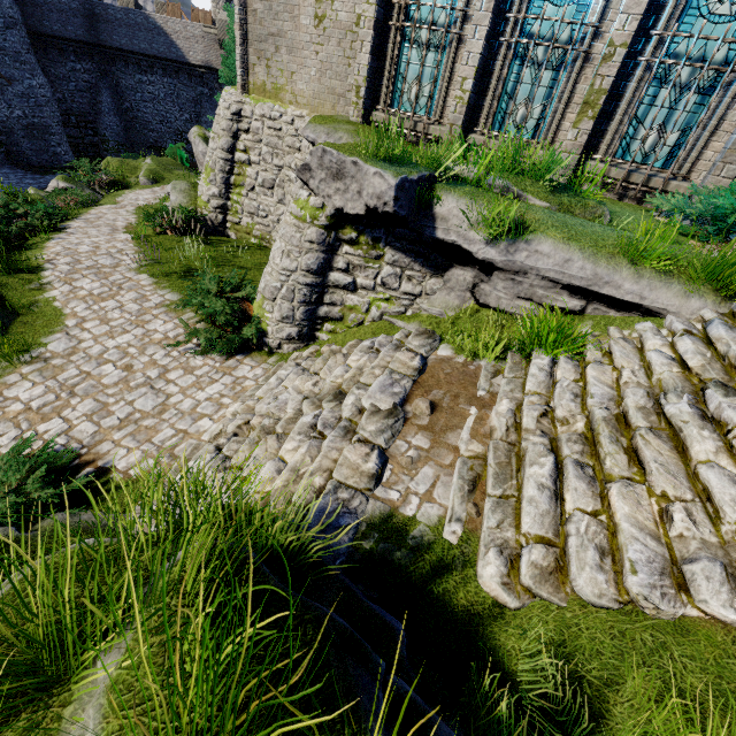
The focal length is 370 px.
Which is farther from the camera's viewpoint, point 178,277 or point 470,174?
point 178,277

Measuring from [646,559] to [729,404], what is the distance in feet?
6.77

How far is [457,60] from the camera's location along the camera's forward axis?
368 inches

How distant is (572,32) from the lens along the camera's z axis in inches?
322

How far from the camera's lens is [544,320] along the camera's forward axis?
5.85m

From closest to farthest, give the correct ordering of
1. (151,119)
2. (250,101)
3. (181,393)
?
(181,393)
(250,101)
(151,119)

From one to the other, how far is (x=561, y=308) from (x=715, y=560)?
4380 mm

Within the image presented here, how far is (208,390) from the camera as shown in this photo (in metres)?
7.25

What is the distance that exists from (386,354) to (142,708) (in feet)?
17.6

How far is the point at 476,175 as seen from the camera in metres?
7.18

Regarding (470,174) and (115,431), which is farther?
(470,174)

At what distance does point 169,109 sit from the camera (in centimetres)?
3209

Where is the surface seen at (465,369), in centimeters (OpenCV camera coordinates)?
(156, 3, 593)

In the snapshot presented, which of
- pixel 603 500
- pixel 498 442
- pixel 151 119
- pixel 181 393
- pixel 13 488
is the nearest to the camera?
pixel 603 500

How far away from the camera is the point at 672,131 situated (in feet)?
25.8

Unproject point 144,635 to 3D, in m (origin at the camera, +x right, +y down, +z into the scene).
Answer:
(-1.03, 1.24, 1.70)

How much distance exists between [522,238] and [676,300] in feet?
7.81

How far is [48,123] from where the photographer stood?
27312mm

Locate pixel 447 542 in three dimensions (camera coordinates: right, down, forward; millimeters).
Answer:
(768, 1674, 3535)

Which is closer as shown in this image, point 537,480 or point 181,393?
point 537,480

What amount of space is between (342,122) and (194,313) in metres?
6.62

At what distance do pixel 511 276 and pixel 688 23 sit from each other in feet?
21.7

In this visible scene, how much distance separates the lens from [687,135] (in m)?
8.03
